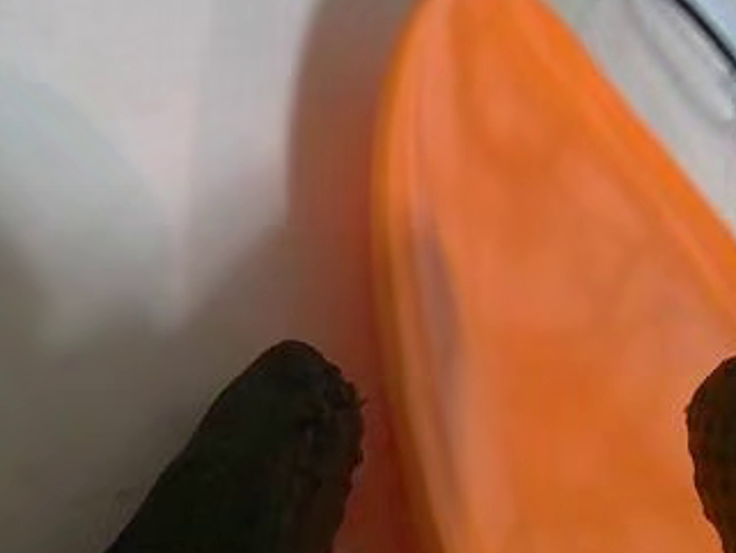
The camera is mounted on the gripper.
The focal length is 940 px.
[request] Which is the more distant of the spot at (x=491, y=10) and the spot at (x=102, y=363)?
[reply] spot at (x=491, y=10)
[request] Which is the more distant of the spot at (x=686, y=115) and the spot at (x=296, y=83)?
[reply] spot at (x=686, y=115)
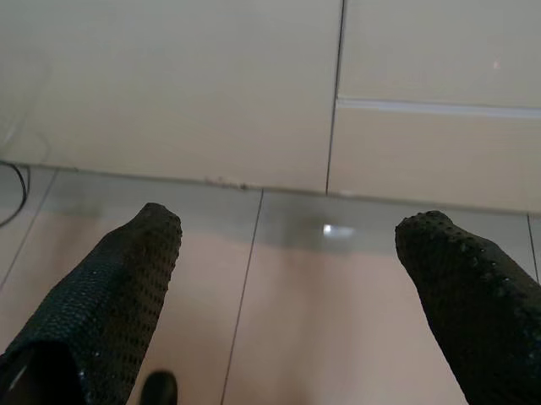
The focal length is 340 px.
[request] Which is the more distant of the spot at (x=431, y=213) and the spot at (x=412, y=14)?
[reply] spot at (x=412, y=14)
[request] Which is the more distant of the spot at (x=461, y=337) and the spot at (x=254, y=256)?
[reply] spot at (x=254, y=256)
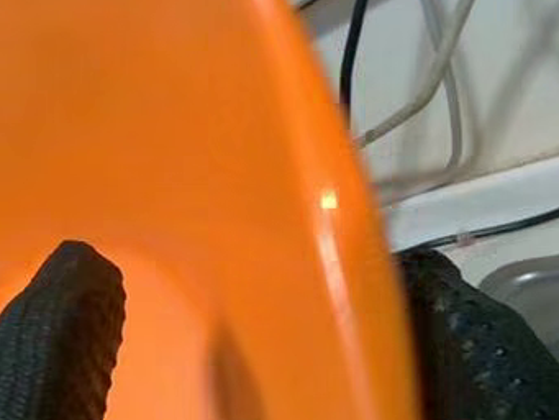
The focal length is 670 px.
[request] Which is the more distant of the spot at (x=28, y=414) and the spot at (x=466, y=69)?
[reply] spot at (x=466, y=69)
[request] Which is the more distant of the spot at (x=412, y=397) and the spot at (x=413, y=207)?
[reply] spot at (x=413, y=207)
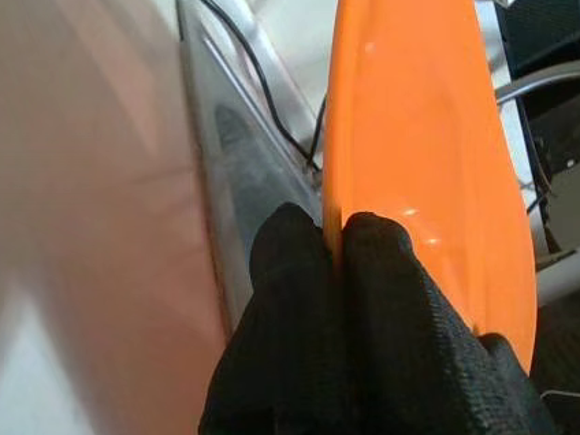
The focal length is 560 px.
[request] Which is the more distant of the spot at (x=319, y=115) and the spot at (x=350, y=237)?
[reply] spot at (x=319, y=115)
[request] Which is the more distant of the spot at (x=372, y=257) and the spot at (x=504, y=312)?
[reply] spot at (x=504, y=312)
